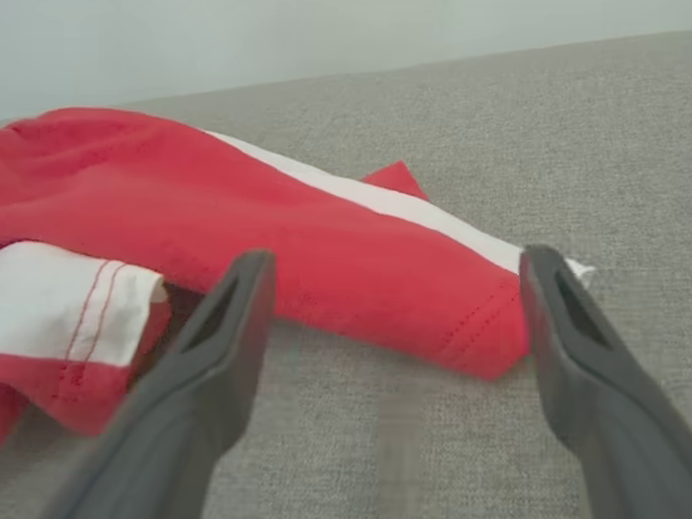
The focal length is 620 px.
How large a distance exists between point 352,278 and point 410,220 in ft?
0.112

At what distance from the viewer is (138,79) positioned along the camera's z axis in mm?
616

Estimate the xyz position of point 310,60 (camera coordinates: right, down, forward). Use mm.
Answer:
(-33, -184, 558)

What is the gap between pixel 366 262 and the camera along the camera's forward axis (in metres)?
0.174

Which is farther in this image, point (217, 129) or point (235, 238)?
point (217, 129)

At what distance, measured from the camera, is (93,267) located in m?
0.180

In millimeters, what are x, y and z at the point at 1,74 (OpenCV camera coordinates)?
(-354, -192, 652)

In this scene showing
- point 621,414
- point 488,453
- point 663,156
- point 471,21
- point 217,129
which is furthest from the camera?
point 471,21

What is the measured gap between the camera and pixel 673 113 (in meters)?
0.244

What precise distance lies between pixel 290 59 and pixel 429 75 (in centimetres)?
25.1

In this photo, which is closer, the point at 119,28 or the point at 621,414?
the point at 621,414

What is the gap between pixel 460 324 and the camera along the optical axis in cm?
16.4

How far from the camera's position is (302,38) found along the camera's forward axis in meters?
0.544

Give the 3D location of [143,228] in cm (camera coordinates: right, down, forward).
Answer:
(-5.9, -1.0, 18.9)

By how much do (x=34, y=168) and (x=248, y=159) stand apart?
3.46 inches

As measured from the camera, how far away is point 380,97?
0.330 metres

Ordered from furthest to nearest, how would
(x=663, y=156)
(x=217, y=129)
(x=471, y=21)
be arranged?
1. (x=471, y=21)
2. (x=217, y=129)
3. (x=663, y=156)

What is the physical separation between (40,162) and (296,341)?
0.139 metres

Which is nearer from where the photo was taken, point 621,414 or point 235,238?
point 621,414

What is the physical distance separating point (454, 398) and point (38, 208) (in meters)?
0.141

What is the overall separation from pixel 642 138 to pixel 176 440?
222mm

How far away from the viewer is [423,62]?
530 mm

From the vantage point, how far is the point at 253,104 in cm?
36.2
